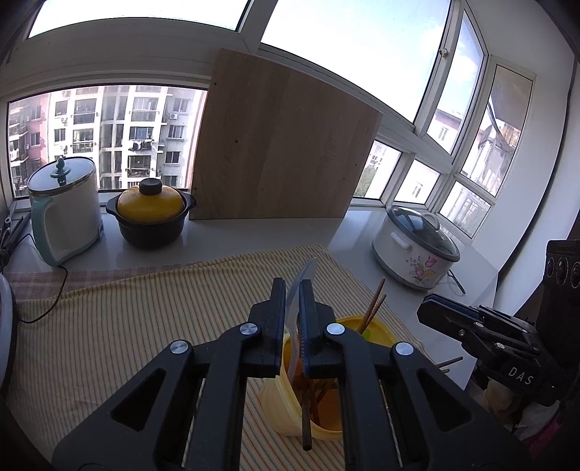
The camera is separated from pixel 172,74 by 0.34 m.
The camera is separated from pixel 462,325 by 0.11 m.
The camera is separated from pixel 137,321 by 0.26 m.
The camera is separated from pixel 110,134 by 0.38 m.
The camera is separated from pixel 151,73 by 0.31 m.
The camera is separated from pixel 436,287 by 0.63 m.
